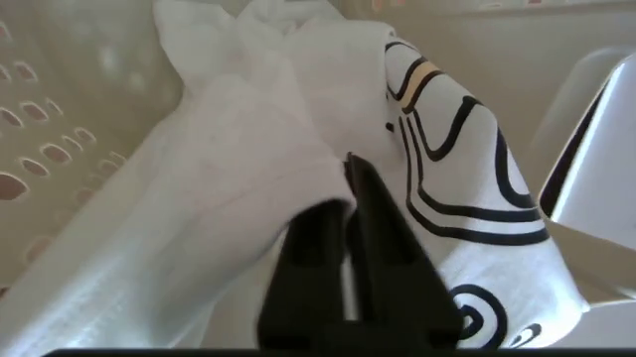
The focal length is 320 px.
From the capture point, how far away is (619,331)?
483 millimetres

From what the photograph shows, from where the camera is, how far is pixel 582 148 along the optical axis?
0.568m

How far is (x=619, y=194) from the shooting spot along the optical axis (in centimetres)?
51.5

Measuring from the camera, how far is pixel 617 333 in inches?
19.12

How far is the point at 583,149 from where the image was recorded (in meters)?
0.567
